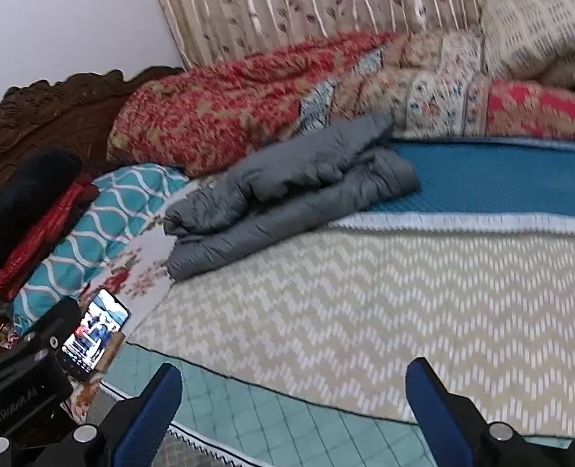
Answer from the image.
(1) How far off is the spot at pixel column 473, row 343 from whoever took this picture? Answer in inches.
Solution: 11.2 in
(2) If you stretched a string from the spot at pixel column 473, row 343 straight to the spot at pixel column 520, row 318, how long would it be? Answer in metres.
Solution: 0.065 m
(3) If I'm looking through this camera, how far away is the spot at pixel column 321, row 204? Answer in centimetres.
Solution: 52.2 cm
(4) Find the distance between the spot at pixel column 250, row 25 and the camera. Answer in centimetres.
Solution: 126.3 cm
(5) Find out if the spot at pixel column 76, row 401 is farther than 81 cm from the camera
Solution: No
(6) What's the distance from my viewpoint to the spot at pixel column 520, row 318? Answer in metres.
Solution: 0.280 m
